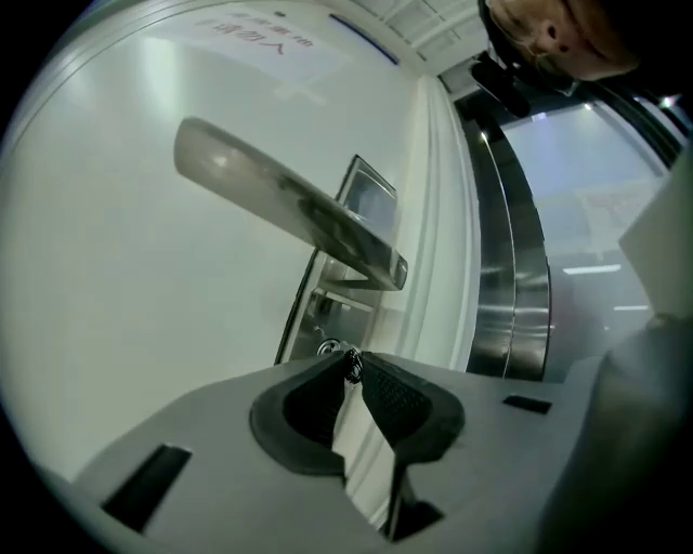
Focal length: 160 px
Operator: What depth would a depth sensor at the camera report for pixel (469,256) in inches? Leave out the unit.
Robot: 7.8
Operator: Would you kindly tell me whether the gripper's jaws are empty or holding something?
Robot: The gripper's jaws are holding a shiny, narrow object.
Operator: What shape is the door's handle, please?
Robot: A long, flat bar
Operator: distance from camera to pixel (377,227) in inches? Leave out the unit.
Robot: 6.3
Operator: How far is the silver door lock at (328,346) from where the picture was taken in inches? Leave out the unit.
Robot: 4.8
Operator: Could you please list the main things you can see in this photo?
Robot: I can see a white door with a metal lever handle and a keyhole, a gripper holding something shiny, a glass panel with a metal frame, and part of a person's face.
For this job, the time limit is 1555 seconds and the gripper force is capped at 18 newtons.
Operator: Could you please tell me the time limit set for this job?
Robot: The time limit for this job is 1555 seconds.
Operator: If you measured from the camera, would pixel (425,233) or the lever handle at (283,201) be closer?
Robot: lever handle at (283,201)
